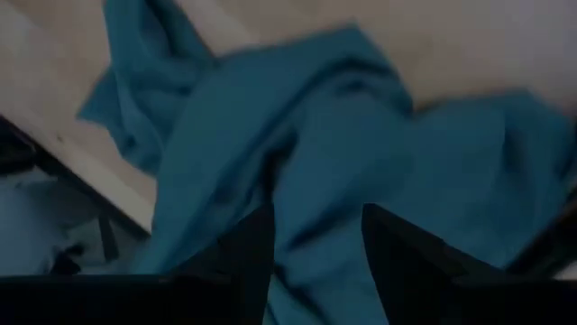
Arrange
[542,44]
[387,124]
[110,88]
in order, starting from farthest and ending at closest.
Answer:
[110,88]
[542,44]
[387,124]

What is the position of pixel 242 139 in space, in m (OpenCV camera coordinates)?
(-0.032, -0.015, 0.188)

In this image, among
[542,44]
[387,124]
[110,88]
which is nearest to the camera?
[387,124]

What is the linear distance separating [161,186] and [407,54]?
0.740 feet

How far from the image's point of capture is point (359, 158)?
17.4 centimetres

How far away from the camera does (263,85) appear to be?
7.72 inches

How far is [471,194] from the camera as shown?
181 mm

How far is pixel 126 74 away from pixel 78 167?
14.8 cm

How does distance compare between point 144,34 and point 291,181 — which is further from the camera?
point 144,34

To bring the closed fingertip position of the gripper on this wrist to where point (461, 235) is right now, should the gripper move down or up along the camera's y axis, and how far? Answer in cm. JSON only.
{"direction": "down", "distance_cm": 2.7}

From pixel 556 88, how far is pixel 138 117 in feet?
1.180

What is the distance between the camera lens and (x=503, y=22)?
23.8 cm

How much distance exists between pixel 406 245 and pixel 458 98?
0.756 feet

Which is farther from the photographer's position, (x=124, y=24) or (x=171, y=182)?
(x=124, y=24)

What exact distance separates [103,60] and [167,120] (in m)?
0.126

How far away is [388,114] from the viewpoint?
0.178m

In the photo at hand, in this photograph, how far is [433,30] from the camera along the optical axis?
248 mm

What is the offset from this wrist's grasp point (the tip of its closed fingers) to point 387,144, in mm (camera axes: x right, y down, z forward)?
(46, -29, 66)

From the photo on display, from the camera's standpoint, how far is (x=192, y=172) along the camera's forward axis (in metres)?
0.189

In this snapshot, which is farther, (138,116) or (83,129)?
(83,129)

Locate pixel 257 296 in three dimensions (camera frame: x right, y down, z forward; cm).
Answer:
(-0.9, 3.5, 7.6)

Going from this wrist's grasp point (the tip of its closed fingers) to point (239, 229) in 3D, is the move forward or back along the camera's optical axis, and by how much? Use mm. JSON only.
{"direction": "back", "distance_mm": 28}

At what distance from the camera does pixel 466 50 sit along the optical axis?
0.810 feet

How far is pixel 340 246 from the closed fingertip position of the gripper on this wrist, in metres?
0.087

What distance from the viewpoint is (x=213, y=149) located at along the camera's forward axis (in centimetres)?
19.1

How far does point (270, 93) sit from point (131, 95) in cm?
14.7

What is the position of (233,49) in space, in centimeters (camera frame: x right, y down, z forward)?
(-5.7, -10.9, 28.1)
